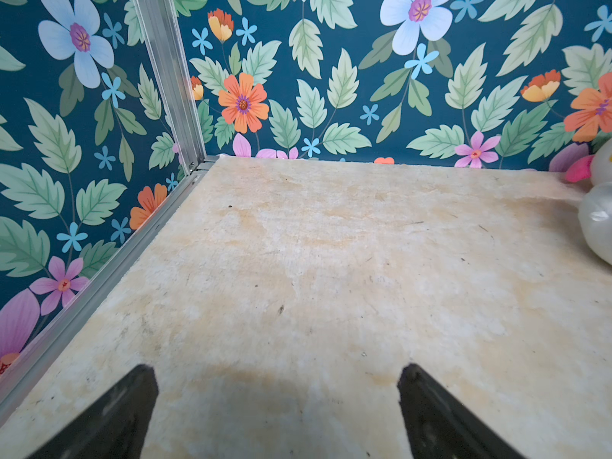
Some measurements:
Determine the distance from the surface at (297, 185) to the surface at (341, 428). Measure in mm. 282 millimetres.
Estimate how far from the lens the surface at (177, 83) is. Measure in mm. 385 millimetres.
In this image, which is closer: the surface at (90, 352) or the surface at (297, 185)? The surface at (90, 352).
Quick one: depth of the surface at (564, 202), in mm? 349 millimetres.
Is the surface at (341, 428) less than 80 millimetres from the camera? Reply YES or NO. NO.
From where this photo was taken, how far away is the surface at (568, 435), in mm? 165 millimetres.
